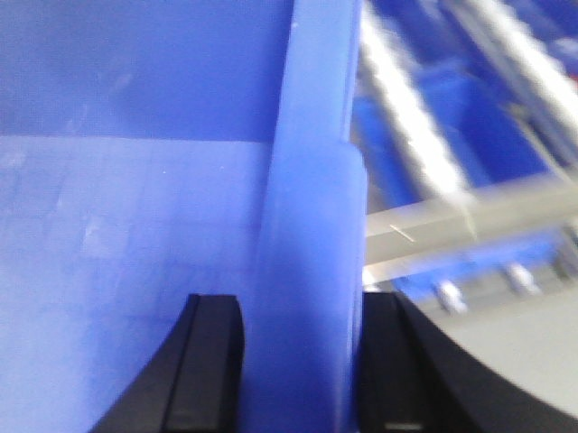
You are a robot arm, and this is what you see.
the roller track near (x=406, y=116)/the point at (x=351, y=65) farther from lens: roller track near (x=406, y=116)
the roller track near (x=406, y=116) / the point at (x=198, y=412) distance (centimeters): 44.1
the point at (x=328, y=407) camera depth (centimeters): 8.8
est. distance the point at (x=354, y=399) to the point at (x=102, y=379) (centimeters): 21.0
